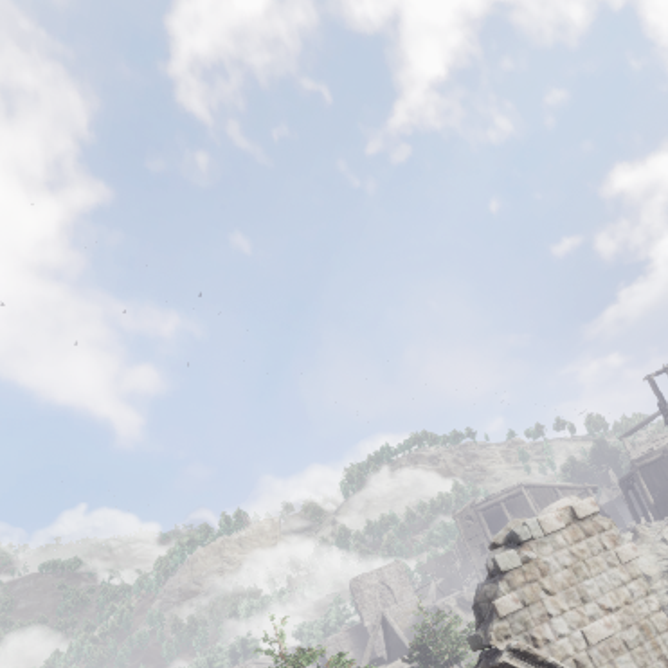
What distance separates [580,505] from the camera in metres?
9.15

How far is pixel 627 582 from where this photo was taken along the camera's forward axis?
27.9ft

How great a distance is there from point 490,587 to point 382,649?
53.5 meters

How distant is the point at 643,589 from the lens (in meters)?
8.50

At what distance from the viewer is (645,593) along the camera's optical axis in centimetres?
846

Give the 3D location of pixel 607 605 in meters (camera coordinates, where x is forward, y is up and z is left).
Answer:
(8.20, -4.38, -4.38)

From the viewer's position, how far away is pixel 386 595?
6131cm

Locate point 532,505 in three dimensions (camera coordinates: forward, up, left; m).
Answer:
(47.38, -15.40, -17.57)

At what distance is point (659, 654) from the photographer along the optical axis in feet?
25.9

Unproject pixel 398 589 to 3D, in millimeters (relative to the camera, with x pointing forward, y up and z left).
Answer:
(56546, -27361, -6924)

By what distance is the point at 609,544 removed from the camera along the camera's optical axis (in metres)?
8.87

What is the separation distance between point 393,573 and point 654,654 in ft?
177

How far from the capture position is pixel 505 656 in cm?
730

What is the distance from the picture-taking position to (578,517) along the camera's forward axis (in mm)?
8992
